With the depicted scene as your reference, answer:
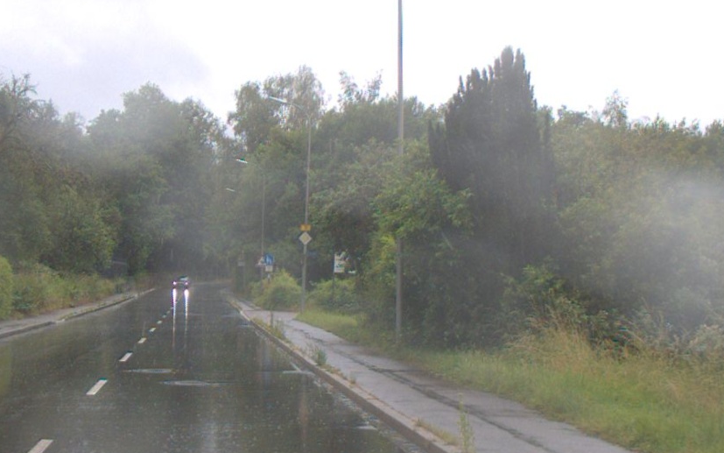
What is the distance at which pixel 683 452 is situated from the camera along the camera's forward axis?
1267cm

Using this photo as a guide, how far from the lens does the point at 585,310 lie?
2554 centimetres

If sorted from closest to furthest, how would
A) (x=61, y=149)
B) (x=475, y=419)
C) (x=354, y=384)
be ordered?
1. (x=475, y=419)
2. (x=354, y=384)
3. (x=61, y=149)

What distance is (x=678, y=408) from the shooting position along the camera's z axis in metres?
15.8

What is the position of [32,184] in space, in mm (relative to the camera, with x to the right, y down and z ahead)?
(-15316, -1878, 64976)

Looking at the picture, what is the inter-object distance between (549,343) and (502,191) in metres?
4.09

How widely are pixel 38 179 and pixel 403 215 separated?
49.9 metres

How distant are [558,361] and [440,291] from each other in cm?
925

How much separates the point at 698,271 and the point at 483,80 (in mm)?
5116

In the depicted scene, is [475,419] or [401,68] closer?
[475,419]

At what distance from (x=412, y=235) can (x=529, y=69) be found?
3.83 metres

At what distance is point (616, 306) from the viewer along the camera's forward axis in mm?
26418

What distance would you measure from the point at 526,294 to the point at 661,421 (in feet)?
39.4

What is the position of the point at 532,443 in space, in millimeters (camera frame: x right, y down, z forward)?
(1579, 1934, 13333)

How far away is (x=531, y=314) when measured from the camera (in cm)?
2598

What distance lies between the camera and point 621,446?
13.7m

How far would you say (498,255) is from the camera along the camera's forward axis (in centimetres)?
2613

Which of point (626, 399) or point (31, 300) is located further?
point (31, 300)

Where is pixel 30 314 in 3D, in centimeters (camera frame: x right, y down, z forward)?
(-1354, 345, 5681)

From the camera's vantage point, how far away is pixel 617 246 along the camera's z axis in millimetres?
26525

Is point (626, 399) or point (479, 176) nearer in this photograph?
point (626, 399)

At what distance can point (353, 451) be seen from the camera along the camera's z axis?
4240 cm

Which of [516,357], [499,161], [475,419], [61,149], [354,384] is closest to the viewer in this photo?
[475,419]
